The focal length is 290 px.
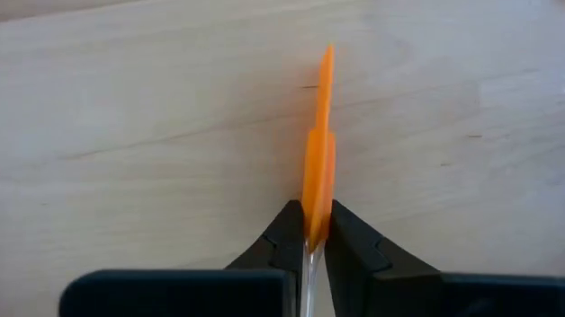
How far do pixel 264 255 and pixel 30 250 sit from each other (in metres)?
0.094

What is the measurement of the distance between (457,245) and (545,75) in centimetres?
7.1

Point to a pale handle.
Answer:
(308, 289)

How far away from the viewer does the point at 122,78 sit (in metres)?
0.096

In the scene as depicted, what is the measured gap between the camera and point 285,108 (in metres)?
0.102

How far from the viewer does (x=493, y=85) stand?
10.5 cm

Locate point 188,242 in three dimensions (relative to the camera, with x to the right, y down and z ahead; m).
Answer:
(-0.034, 0.030, 0.105)

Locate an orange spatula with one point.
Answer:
[319,115]

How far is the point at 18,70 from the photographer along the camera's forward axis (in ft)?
0.307

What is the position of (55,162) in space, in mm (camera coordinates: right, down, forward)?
(-77, 1, 98)

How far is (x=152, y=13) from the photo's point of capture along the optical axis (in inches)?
3.71

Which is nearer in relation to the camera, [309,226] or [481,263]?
[309,226]

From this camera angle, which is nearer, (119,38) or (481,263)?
(119,38)

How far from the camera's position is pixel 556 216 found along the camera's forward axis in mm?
114

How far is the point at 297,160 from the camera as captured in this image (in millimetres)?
104

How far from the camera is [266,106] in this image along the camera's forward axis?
10.1cm

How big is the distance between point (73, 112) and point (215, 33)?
54mm

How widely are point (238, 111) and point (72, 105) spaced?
0.180 feet
